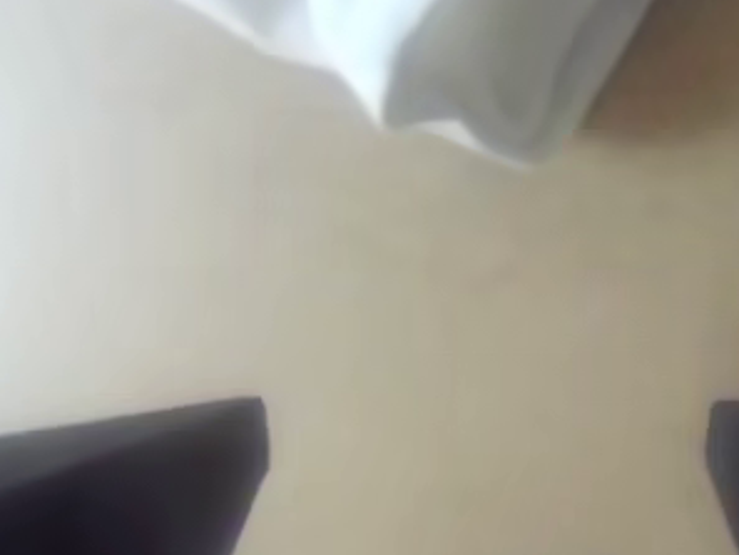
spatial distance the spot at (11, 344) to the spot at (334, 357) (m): 0.10
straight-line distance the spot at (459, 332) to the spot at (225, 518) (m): 0.05
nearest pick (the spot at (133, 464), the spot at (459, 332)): spot at (133, 464)
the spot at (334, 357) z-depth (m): 0.15
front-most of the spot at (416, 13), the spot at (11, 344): spot at (416, 13)
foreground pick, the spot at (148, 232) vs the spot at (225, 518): spot at (225, 518)
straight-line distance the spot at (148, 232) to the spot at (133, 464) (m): 0.09
